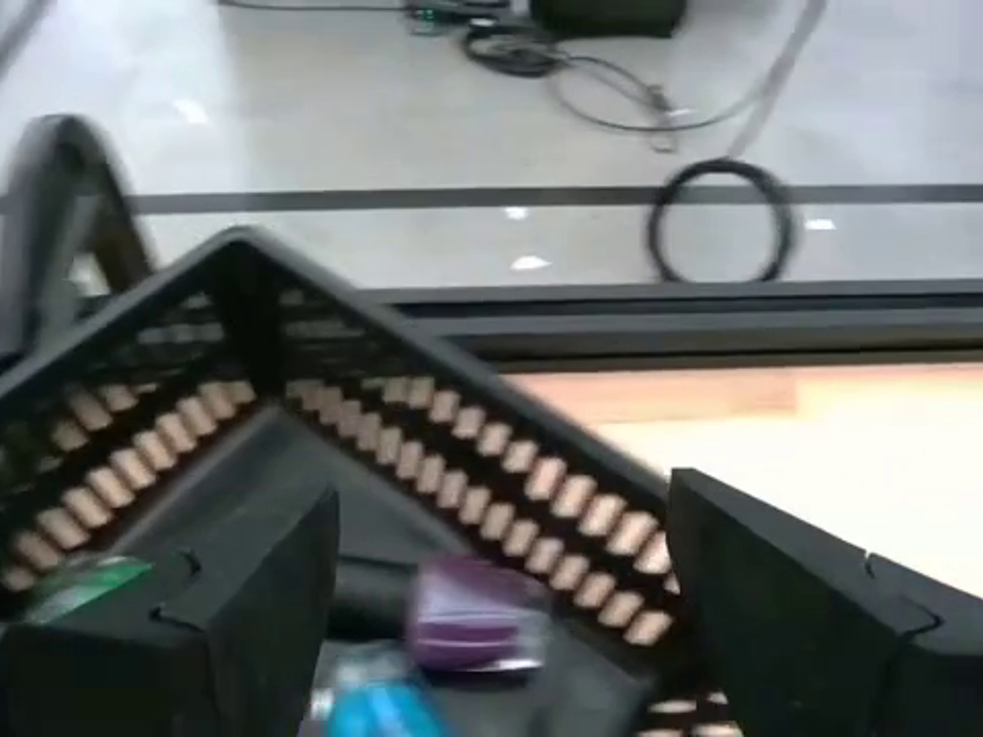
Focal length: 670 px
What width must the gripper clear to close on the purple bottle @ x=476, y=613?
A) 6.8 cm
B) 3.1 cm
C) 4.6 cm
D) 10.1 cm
B
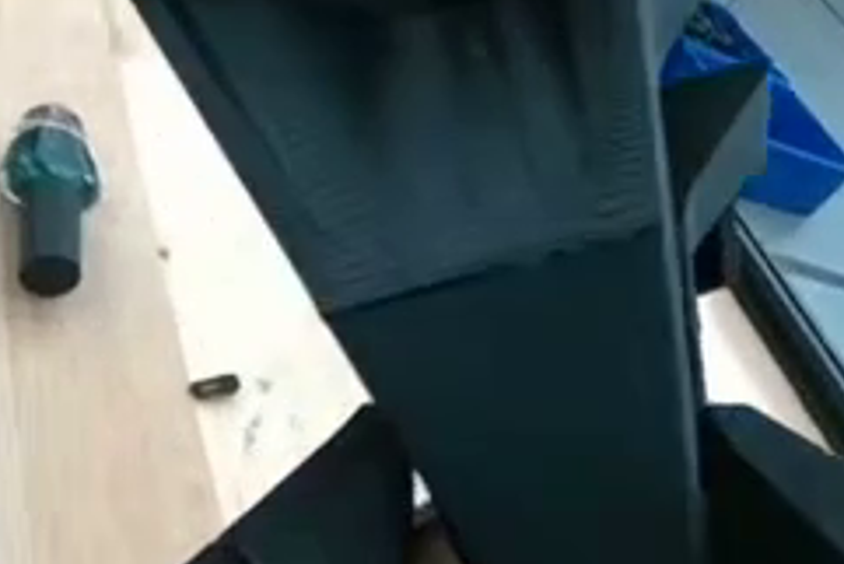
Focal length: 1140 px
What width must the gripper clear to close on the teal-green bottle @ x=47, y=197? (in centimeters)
2.3 cm
